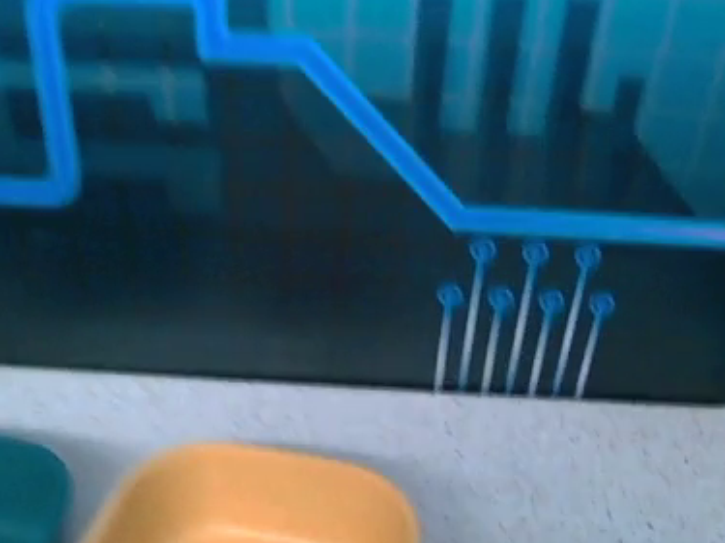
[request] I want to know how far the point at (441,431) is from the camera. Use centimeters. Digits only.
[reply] 54.7
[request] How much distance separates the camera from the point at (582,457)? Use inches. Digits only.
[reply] 20.9
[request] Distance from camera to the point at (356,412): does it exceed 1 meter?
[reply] no
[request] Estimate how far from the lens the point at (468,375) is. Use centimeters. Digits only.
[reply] 58.5
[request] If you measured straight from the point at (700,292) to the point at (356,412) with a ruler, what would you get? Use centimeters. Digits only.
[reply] 26.4
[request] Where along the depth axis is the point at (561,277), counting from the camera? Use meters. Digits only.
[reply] 0.541
